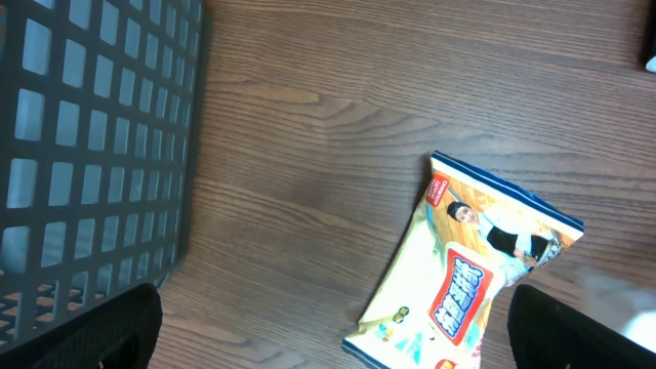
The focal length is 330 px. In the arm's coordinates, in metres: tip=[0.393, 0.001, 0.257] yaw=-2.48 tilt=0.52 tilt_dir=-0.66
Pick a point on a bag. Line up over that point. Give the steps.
Bag: pixel (486, 235)
Where the gripper would land: (360, 227)
Gap right in the picture ≈ 0.109 m
Gap up in the picture ≈ 0.001 m
Picture right, in the arm's axes = (cos(yaw), sin(yaw)) = (cos(-2.48), sin(-2.48)) = (-0.789, -0.614)
Picture up, in the arm's axes = (-sin(yaw), cos(yaw)) = (0.614, -0.789)
Move = gap right · picture right + gap up · picture up = 0.109 · (-0.789, -0.614) + 0.001 · (0.614, -0.789) = (-0.085, -0.068) m
New position = tip + move = (0.393, 0.001) + (-0.085, -0.068) = (0.308, -0.067) m
Length of the move = √((-0.085)² + (-0.068)²) = 0.109 m
Lined up before the move (within 0.02 m)? 0.109 ≥ 0.02, so no
